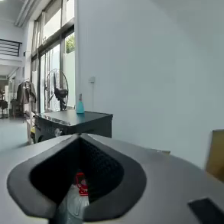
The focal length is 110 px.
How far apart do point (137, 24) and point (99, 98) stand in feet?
3.377

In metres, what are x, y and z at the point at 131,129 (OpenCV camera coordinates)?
(0.221, 0.197, 1.358)

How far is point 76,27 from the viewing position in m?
1.567

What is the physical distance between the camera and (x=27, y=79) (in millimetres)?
3555

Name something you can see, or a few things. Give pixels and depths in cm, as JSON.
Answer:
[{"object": "machine", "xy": [68, 123], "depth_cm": 76.3}]

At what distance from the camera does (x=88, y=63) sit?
1.562 meters

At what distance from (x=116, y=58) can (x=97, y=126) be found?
849 millimetres

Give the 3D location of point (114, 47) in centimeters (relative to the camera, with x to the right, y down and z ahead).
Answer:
(6.6, -76.8, 127.9)

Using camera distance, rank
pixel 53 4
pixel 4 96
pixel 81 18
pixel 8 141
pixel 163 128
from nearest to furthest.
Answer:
pixel 163 128 → pixel 81 18 → pixel 8 141 → pixel 53 4 → pixel 4 96

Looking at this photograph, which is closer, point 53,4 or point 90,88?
point 90,88

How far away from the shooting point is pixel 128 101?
133.1 centimetres

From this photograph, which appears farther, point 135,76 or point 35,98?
point 35,98

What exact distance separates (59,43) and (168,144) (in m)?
3.194

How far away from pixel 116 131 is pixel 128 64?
81.0cm

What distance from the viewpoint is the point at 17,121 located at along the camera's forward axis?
3.285 meters

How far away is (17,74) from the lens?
4.120 metres

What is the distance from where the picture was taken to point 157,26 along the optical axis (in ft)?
3.160

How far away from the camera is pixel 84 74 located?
1.656m
